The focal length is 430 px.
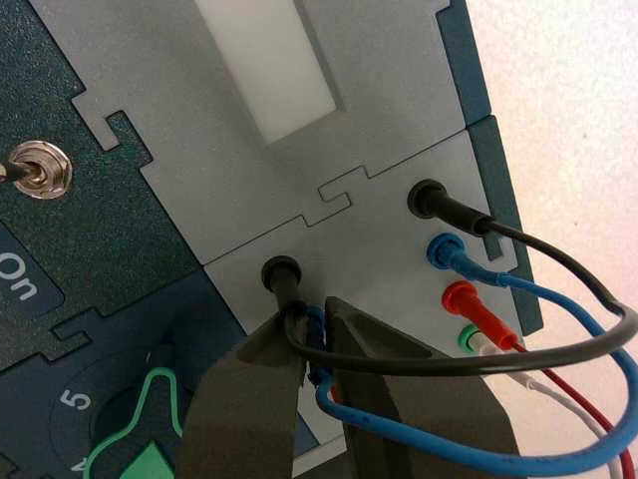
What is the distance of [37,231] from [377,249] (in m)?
0.108

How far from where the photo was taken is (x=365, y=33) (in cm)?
12.3

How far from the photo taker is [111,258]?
0.420 ft

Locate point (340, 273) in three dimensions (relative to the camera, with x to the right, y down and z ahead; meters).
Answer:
(0.007, 0.012, 0.151)

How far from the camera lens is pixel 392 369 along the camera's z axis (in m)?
0.082

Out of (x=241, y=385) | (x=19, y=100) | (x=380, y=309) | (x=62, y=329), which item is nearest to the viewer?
(x=241, y=385)

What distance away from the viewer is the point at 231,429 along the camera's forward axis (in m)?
0.069

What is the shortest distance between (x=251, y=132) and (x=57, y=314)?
0.085 metres

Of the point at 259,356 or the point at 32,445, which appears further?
the point at 32,445

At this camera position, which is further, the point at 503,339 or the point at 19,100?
the point at 503,339

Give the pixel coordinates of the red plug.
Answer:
(479, 315)

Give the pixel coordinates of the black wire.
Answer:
(460,365)

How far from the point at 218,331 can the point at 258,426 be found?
0.267ft

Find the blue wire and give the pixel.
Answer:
(479, 459)

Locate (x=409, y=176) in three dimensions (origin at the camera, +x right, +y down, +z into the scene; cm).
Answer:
(3.0, -2.1, 14.4)

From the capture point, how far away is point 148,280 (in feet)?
0.439

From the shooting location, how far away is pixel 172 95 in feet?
0.379

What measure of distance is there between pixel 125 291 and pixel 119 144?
4.7cm

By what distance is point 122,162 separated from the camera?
11.9 cm

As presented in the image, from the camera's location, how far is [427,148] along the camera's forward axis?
0.468 feet
